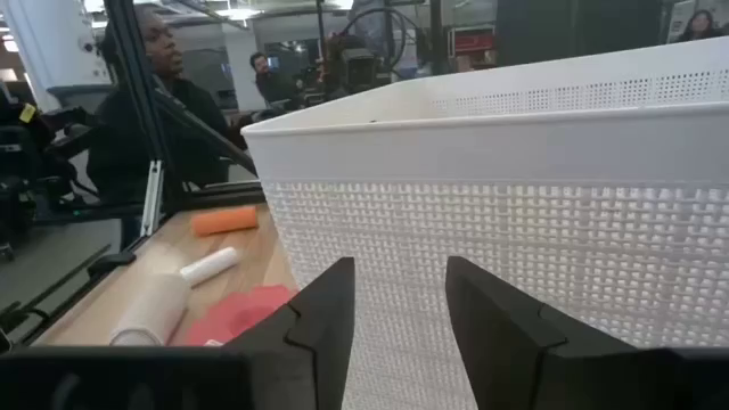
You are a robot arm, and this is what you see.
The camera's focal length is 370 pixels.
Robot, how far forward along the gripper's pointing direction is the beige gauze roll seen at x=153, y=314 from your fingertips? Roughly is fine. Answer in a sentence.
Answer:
The fingertips would draw even with the beige gauze roll seen at x=153, y=314 after a forward move of 21 cm.
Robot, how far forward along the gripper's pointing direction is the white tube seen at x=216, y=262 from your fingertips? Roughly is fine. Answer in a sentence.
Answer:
The fingertips would draw even with the white tube seen at x=216, y=262 after a forward move of 34 cm.
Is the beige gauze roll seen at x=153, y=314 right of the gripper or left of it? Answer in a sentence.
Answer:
With the gripper as reference, the beige gauze roll seen at x=153, y=314 sits to the left.
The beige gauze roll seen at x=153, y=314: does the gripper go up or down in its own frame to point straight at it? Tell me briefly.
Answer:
It's down in the gripper's frame.
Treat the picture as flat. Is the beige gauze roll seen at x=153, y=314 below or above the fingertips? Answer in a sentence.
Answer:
In the picture, the beige gauze roll seen at x=153, y=314 is below the fingertips.
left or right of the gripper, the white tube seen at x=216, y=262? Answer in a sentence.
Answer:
Aligning the TCP with the white tube seen at x=216, y=262 requires a shift to the left.
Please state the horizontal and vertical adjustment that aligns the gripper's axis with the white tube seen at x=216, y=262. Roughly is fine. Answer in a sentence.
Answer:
The gripper should go 21 cm to the left and 19 cm down.
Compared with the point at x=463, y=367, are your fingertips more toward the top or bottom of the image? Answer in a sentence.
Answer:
The fingertips are nearer the top of the image than the point at x=463, y=367.
